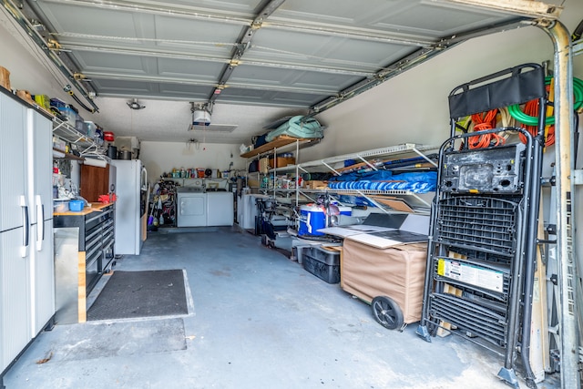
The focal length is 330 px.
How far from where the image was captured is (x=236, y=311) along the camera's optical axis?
303cm

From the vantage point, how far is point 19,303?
202 cm

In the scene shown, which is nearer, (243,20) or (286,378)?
(286,378)

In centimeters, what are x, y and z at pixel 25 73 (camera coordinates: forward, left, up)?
(304, 247, 113)

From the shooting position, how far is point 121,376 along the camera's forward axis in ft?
6.51

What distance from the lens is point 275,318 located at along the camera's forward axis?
9.46 ft

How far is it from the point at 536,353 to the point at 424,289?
74 centimetres

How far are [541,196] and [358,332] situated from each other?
164 centimetres

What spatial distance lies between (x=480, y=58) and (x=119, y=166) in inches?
205

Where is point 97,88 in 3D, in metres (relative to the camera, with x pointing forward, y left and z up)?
(4.24, 2.53, 1.37)

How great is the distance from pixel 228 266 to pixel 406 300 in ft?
8.99

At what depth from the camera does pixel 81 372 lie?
79.8 inches

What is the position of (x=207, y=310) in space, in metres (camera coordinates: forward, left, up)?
(3.05, 0.79, -1.08)

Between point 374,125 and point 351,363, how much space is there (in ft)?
9.33

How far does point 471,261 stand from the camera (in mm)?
2260

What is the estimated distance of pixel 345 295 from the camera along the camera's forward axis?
3.48m

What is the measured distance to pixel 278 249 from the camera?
5.91 metres

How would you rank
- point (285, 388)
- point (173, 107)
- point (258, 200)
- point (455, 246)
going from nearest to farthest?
point (285, 388) < point (455, 246) < point (173, 107) < point (258, 200)

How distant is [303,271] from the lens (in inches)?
174

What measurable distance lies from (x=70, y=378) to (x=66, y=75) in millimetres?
2999

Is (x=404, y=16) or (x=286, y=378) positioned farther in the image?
(x=404, y=16)

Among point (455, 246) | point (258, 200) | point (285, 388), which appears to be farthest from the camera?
point (258, 200)

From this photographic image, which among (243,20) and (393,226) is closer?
(243,20)
